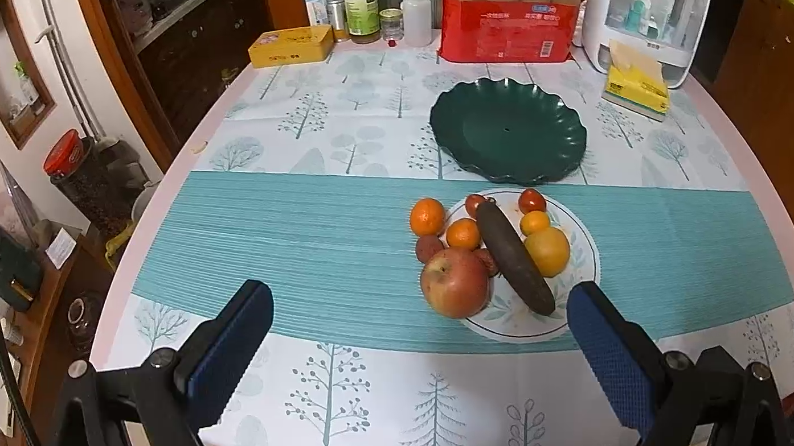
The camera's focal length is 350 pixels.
Operator: Range to the red apple, in cm? Leave out the unit.
Robot: 30.8
Operator: Looking at the picture, what's the actual width of the red apple, in cm? Leave out the unit.
Robot: 6.4
Operator: The yellow tissue pack or the yellow tin: which one is farther away from the camera?
Robot: yellow tin
Operator: What's the distance from my viewpoint to the empty dark green scalloped plate seen at (508, 129), in cm? Leave out the unit.
Robot: 52.3
Operator: Need the closer of the white patterned plate seen at (582, 248) and the dark overripe banana to the camera.
Robot: dark overripe banana
